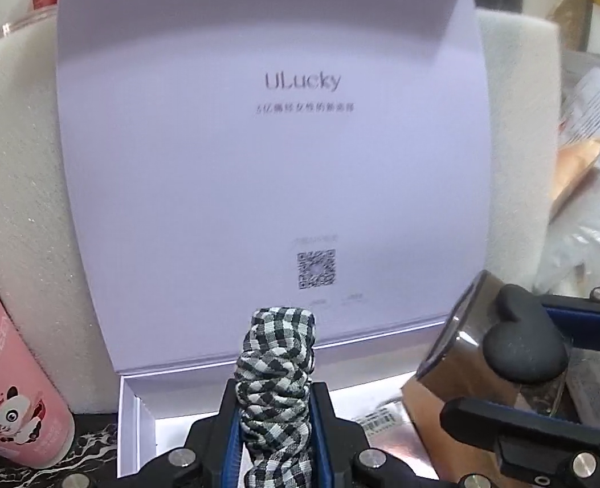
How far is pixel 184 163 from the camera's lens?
0.145 m

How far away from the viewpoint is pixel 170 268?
0.506ft

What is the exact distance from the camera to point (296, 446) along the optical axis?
8.5 centimetres

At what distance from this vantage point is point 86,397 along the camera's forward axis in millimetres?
182

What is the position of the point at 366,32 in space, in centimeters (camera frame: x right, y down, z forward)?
(3.4, -10.6, 14.9)

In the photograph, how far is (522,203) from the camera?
19.5 centimetres

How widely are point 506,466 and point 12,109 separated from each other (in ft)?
0.777

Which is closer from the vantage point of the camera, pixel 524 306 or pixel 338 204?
pixel 524 306

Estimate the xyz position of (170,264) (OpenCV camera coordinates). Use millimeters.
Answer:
(-60, 8, 154)

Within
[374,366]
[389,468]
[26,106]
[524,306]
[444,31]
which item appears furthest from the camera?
[374,366]

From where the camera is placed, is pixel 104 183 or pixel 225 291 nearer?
pixel 104 183

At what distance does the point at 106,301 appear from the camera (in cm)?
15.0

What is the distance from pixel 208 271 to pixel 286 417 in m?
0.088

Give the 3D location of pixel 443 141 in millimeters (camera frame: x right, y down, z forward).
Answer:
(76, -57, 172)

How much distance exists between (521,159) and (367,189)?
0.113 m

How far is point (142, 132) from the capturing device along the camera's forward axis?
0.448 ft

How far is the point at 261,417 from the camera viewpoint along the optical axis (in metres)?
0.089

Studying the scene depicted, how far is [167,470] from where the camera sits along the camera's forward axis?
0.210 ft

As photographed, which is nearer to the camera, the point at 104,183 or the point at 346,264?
the point at 104,183

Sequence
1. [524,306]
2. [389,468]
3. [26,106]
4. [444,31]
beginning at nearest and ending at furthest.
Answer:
[389,468], [524,306], [26,106], [444,31]

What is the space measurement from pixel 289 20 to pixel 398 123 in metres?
0.072

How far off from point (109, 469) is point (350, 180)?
22.5 cm

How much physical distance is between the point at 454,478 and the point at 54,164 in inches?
10.10
